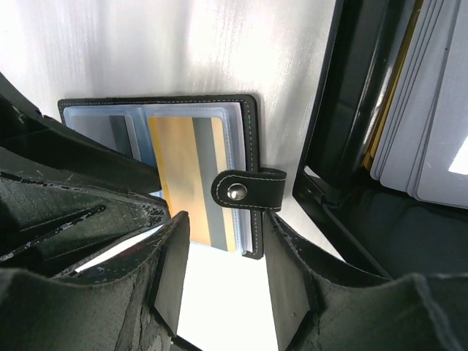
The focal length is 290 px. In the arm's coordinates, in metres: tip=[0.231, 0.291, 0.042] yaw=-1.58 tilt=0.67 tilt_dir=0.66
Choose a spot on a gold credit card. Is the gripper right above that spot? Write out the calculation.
Gold credit card: pixel (189, 144)
Going straight down, the gripper lands at: (230, 213)
Error right in the picture ~ -0.037 m
Error up in the picture ~ 0.030 m
Picture right, in the arm's axes = (cos(yaw), sin(yaw)) = (cos(-1.58), sin(-1.58)) = (-0.009, -1.000)
Picture up, in the arm's axes = (-sin(yaw), cos(yaw)) = (1.000, -0.009)
Move = error right * picture right + error up * picture up = -0.037 * (-0.009, -1.000) + 0.030 * (1.000, -0.009) = (0.030, 0.037) m
New position = tip + move = (0.231, 0.291) + (0.030, 0.037) = (0.261, 0.328) m
Length of the move = sqrt(0.030**2 + 0.037**2) = 0.048 m
Lined up (within 0.02 m)? 0.048 >= 0.02, so no
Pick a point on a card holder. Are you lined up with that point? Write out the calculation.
Card holder: pixel (200, 123)
Going straight down, the gripper lands at: (230, 213)
Error right in the picture ~ -0.028 m
Error up in the picture ~ 0.042 m
Picture right, in the arm's axes = (cos(yaw), sin(yaw)) = (cos(-1.58), sin(-1.58)) = (-0.009, -1.000)
Picture up, in the arm's axes = (-sin(yaw), cos(yaw)) = (1.000, -0.009)
Move = error right * picture right + error up * picture up = -0.028 * (-0.009, -1.000) + 0.042 * (1.000, -0.009) = (0.042, 0.028) m
New position = tip + move = (0.231, 0.291) + (0.042, 0.028) = (0.273, 0.319) m
Length of the move = sqrt(0.042**2 + 0.028**2) = 0.050 m
Lined up (within 0.02 m)? 0.050 >= 0.02, so no
